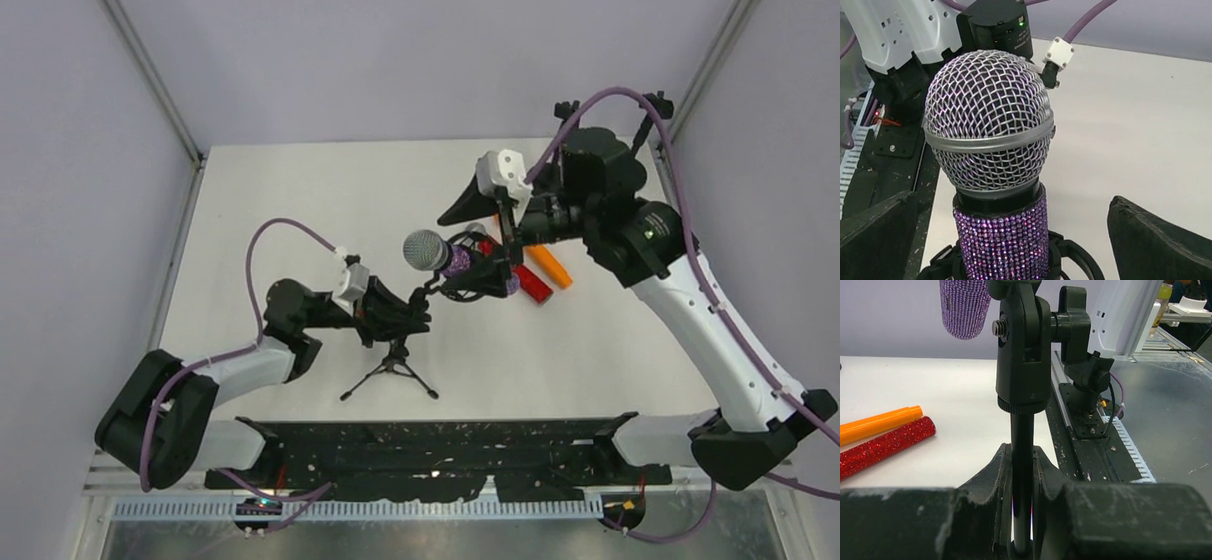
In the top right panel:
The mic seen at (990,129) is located 5.0 cm from the end effector's fingertips.
